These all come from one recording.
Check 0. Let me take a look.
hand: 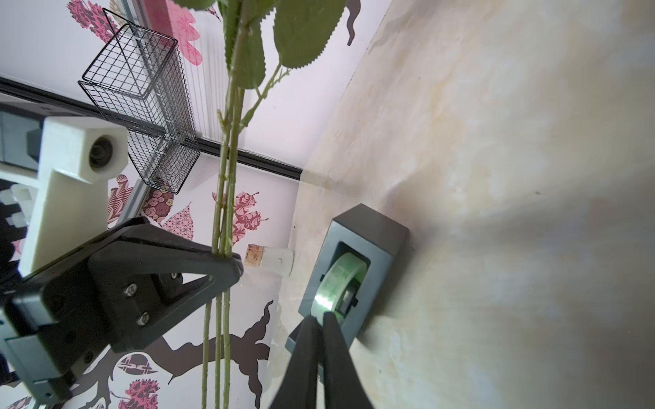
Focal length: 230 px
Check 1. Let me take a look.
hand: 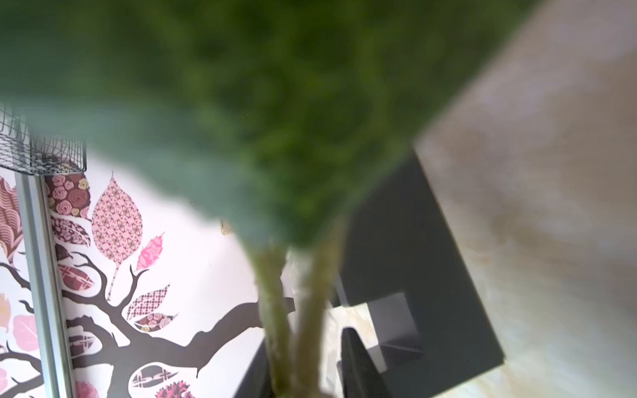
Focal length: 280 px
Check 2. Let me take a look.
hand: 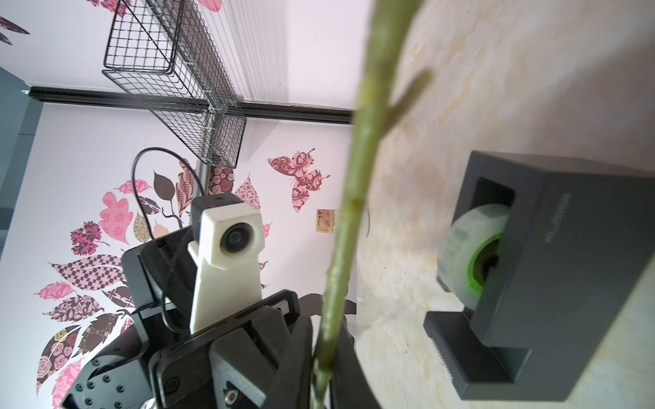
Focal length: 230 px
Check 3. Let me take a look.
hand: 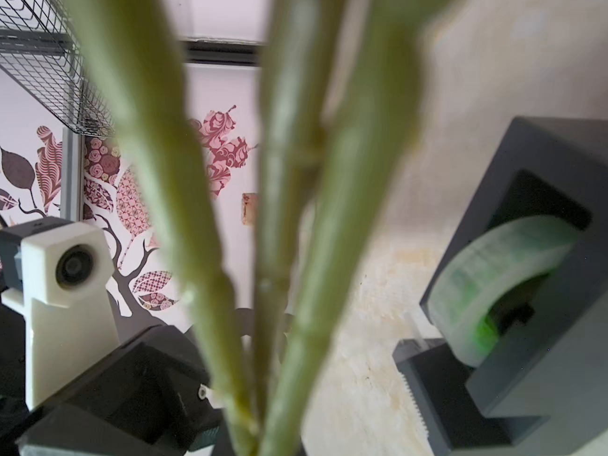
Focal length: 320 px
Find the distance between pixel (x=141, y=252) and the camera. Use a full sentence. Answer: The camera is separated from pixel (x=141, y=252) by 60cm.
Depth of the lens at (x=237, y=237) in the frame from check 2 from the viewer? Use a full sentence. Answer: From where the picture was taken, the lens at (x=237, y=237) in the frame from check 2 is about 15cm away.
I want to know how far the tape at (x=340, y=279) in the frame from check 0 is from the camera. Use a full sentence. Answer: From the look of it, the tape at (x=340, y=279) in the frame from check 0 is 15cm from the camera.
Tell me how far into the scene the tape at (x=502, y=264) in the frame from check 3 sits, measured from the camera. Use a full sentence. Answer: From the lens, the tape at (x=502, y=264) in the frame from check 3 is about 10cm away.
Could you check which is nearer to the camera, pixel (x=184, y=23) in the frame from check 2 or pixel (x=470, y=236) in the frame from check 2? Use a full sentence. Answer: Weighing pixel (x=184, y=23) in the frame from check 2 against pixel (x=470, y=236) in the frame from check 2 for camera distance, the nearer is pixel (x=470, y=236) in the frame from check 2.
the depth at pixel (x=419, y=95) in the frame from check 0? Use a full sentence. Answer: The z-distance from the camera to pixel (x=419, y=95) in the frame from check 0 is 22cm.
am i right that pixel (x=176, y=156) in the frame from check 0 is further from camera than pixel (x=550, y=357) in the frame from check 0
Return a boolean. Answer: True
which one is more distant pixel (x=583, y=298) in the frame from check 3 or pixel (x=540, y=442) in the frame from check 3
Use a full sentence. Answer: Checking pixel (x=583, y=298) in the frame from check 3 against pixel (x=540, y=442) in the frame from check 3, the farther from the camera turns out to be pixel (x=540, y=442) in the frame from check 3.
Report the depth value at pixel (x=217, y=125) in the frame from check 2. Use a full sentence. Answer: The scene depth at pixel (x=217, y=125) in the frame from check 2 is 68cm.
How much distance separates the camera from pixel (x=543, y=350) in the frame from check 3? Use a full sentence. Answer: The z-distance from the camera to pixel (x=543, y=350) in the frame from check 3 is 10cm.
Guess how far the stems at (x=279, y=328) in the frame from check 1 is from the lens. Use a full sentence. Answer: The stems at (x=279, y=328) in the frame from check 1 has a depth from the camera of 8cm.
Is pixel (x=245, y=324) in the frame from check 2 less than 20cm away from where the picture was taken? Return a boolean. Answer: True
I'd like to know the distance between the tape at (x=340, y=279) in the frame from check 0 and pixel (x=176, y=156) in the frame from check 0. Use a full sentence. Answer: Taking depth into account, the tape at (x=340, y=279) in the frame from check 0 and pixel (x=176, y=156) in the frame from check 0 are 75cm apart.
